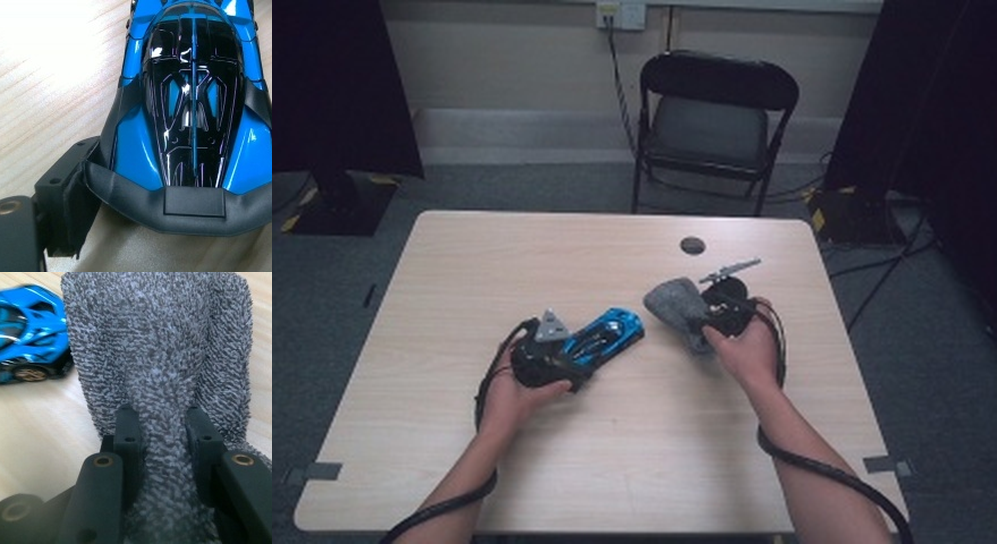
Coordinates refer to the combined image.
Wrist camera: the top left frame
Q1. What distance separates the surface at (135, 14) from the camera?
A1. 126 mm

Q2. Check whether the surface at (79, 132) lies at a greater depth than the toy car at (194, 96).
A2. yep

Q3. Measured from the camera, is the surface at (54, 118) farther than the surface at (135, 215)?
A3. yep

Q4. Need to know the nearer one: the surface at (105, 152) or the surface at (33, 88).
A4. the surface at (105, 152)

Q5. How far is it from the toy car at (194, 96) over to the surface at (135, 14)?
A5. 73 mm

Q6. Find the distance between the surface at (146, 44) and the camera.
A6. 97 mm

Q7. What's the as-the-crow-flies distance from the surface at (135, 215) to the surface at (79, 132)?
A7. 71 mm

